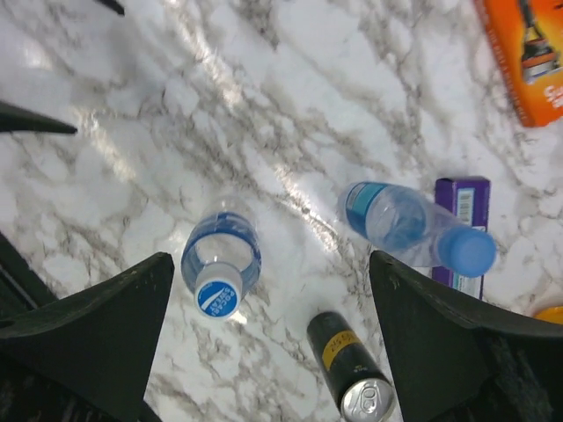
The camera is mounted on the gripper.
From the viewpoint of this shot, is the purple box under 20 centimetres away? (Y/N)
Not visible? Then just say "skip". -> N.
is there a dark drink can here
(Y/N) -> Y.
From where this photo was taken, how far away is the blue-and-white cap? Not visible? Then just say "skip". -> 21.9 centimetres.
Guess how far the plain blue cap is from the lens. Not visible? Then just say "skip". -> 22.5 centimetres.
